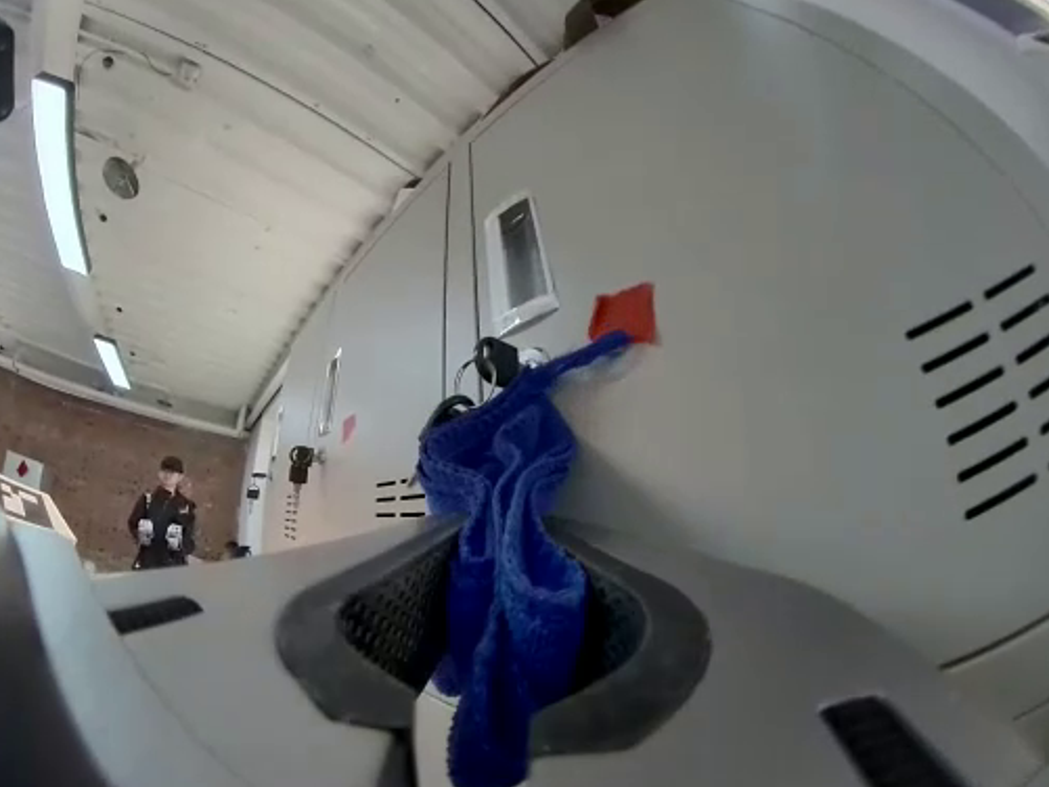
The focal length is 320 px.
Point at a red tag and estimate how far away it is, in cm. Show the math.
Location: (625, 312)
Opposite edges: (593, 313), (654, 313)
Span in pixels = 654 - 593 = 61 px
Actual span ~ 2.6 cm
Depth = focal length * actual span / span in pixels = 320 * 2.6 / 61 = 13.6 cm
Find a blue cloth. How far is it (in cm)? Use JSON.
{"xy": [505, 555], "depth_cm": 8.7}
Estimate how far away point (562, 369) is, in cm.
13.5
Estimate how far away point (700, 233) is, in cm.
11.3
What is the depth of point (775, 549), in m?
0.070
